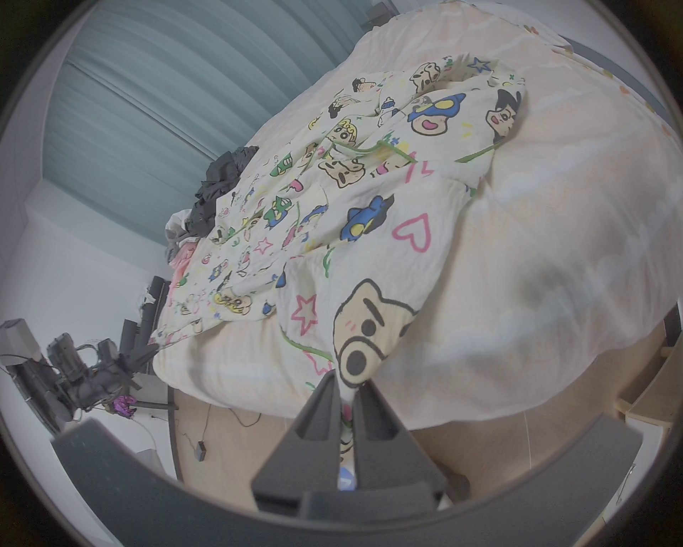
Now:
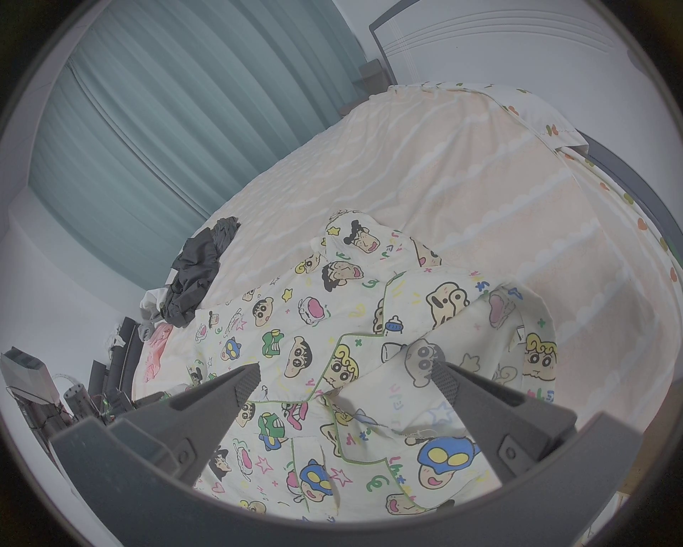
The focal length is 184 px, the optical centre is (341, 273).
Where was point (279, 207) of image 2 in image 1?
[295, 118]
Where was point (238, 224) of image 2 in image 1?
[257, 148]
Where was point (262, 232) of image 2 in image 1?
[279, 137]
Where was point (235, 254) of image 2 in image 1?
[255, 162]
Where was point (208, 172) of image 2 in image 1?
[224, 123]
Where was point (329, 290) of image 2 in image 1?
[334, 118]
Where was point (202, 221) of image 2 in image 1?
hidden
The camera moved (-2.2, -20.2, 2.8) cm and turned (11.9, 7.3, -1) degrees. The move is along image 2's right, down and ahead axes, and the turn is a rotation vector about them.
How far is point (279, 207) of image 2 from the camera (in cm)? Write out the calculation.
In image 1: (295, 118)
Lens distortion: too large to triangulate
Estimated depth ≈ 53.0 cm
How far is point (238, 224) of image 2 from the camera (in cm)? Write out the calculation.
In image 1: (257, 148)
Lens distortion: too large to triangulate
Estimated depth ≈ 65.4 cm
